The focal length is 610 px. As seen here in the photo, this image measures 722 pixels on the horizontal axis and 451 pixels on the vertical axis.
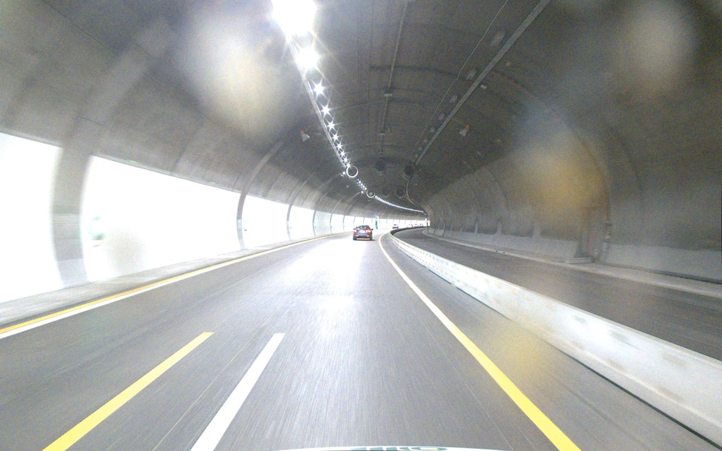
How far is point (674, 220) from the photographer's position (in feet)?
63.5

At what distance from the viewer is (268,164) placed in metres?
35.8

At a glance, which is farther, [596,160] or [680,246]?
[596,160]

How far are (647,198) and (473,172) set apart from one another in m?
25.5

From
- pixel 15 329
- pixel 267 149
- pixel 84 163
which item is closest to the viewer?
pixel 15 329

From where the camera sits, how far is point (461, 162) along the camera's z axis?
47.0 m

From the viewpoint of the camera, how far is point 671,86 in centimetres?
1673

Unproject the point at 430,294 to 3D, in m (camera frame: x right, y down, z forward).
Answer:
(1.41, 1.53, 13.41)

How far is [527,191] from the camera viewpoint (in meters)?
35.6

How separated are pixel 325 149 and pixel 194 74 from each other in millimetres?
29375

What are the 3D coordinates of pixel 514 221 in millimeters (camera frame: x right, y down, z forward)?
(9679, 10, 39923)

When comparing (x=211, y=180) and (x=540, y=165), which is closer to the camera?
(x=211, y=180)

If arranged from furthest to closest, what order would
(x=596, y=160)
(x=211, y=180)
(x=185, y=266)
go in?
(x=211, y=180)
(x=596, y=160)
(x=185, y=266)

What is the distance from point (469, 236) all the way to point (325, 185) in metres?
18.6

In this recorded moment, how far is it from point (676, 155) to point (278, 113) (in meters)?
16.8

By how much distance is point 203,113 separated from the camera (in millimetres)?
20502

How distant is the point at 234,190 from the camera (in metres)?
31.6

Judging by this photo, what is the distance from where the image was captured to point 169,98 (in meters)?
17.1

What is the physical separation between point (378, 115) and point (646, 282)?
24360 mm

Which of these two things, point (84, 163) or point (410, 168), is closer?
point (84, 163)

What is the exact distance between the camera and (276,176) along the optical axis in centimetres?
4074

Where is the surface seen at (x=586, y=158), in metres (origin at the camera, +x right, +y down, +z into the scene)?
(9.11, -2.50, 25.14)

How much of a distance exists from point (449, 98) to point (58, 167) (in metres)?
21.6
